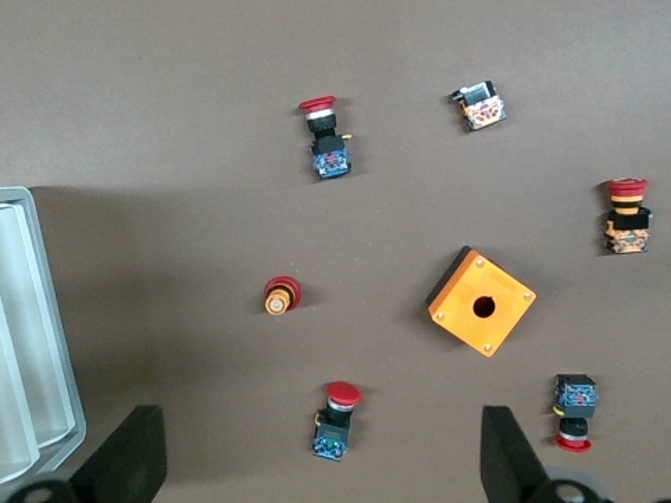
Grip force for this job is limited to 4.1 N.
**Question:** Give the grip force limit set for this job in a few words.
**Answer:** 4.1 N

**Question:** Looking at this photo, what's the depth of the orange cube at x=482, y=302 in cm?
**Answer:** The depth is 51.9 centimetres.

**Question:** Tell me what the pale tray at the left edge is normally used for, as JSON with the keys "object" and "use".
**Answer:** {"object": "tray", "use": "holding and sorting items"}

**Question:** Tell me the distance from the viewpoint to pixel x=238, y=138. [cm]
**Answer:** Depth: 55.6 centimetres.

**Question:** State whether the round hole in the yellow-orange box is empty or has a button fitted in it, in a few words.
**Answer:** Empty, no button fitted

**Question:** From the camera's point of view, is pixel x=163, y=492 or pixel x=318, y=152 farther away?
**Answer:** Pixel x=163, y=492 is further.

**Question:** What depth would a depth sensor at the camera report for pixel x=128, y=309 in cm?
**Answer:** I'd estimate 59.4 centimetres.

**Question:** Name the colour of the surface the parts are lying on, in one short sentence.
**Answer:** The surface is brownish grey.

